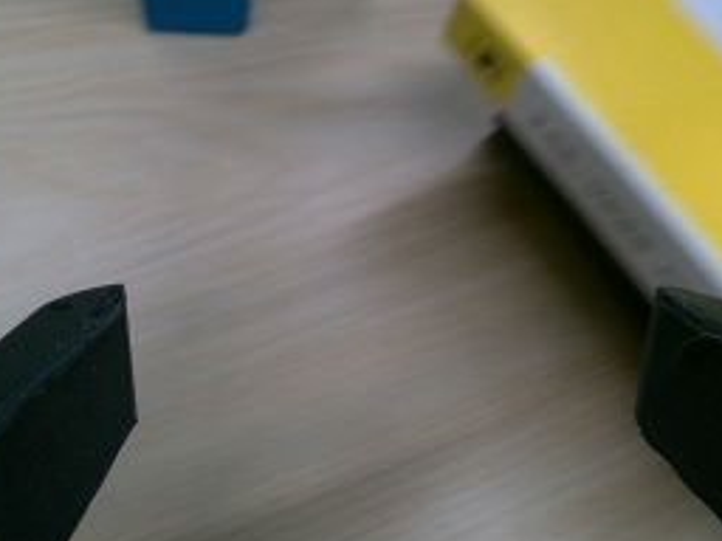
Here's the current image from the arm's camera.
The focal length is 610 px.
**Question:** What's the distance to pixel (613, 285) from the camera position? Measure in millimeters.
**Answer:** That's 162 millimeters.

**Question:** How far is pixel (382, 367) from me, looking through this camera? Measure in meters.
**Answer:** Somewhere near 0.136 meters.

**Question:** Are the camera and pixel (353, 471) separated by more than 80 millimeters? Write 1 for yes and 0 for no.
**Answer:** 1

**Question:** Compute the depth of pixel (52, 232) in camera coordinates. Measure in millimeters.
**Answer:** Approximately 131 millimeters.

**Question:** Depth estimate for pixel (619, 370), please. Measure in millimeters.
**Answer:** I'd estimate 151 millimeters.

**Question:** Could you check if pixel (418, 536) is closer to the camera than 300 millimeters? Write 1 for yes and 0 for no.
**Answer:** 1

